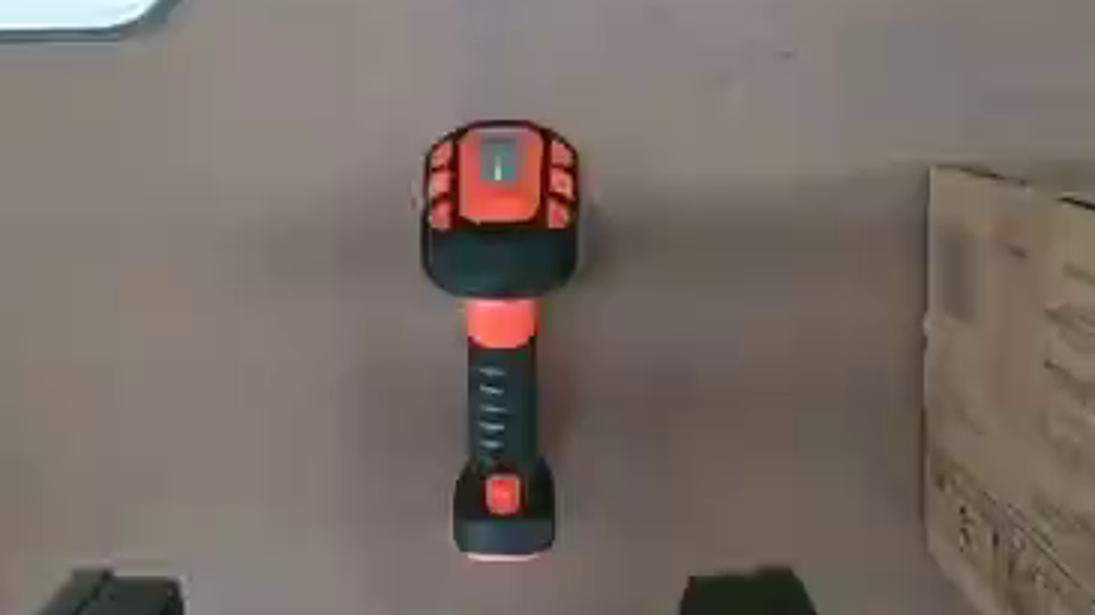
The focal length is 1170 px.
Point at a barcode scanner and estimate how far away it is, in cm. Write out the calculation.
Pixel: (499, 178)
Edge pixels: (501, 124), (501, 559)
Size in pixels = 559 - 124 = 435 px
Real size ≈ 19.7 cm
Depth = focal length × real size / size in pixels = 1170 × 19.7 / 435 = 53.0 cm
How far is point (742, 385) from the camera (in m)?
0.59
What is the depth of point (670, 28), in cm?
56.0
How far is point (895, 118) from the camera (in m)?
0.56
